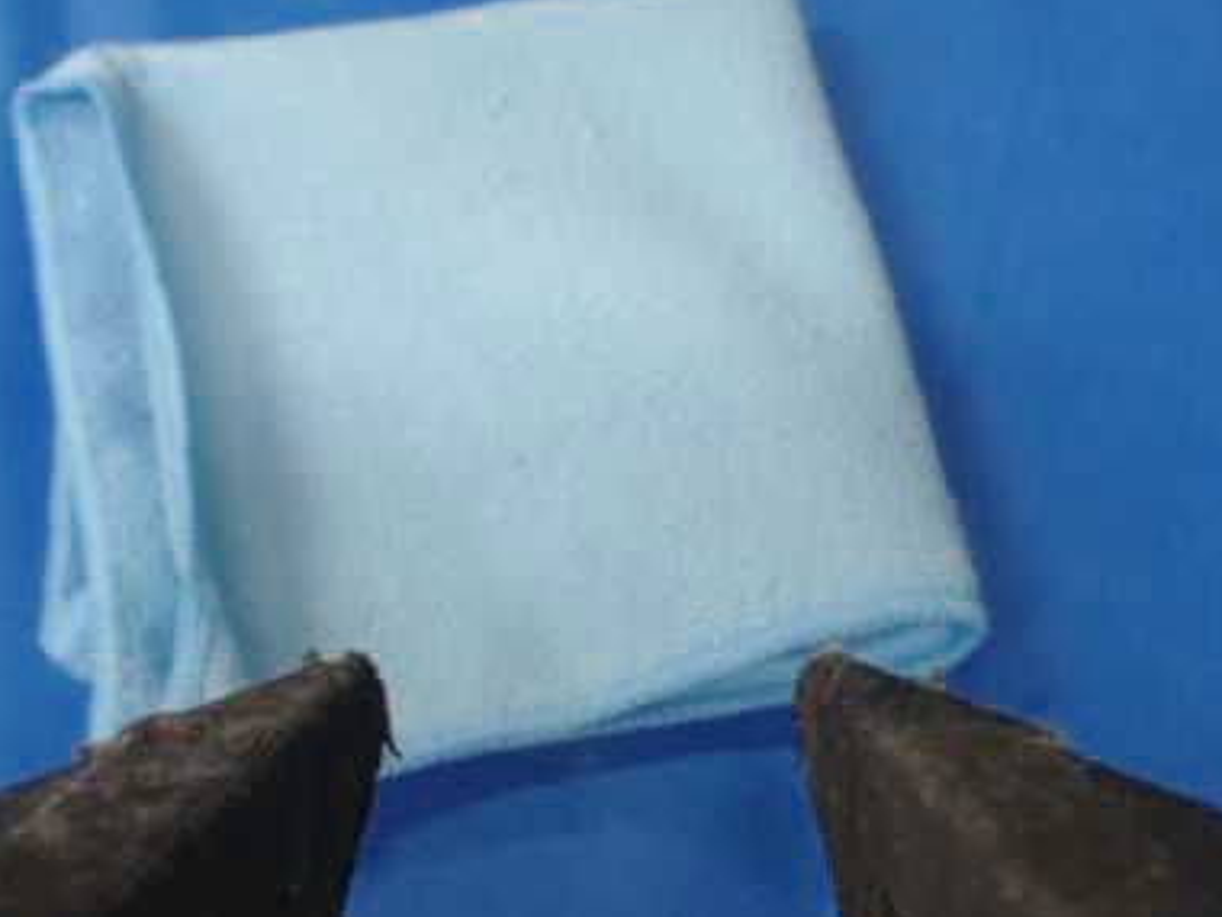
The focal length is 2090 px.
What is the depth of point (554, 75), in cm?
38.4
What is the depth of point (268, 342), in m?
0.35
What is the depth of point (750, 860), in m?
0.31
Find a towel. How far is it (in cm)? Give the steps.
Position in the image: (477, 345)
Endpoints: (61, 429), (901, 334)
Apparent size = sqrt((901 - 61)**2 + (429 - 334)**2) = 845 px
True size ~ 14.0 cm
Depth = focal length * true size / apparent size = 2090 * 14.0 / 845 = 34.6 cm
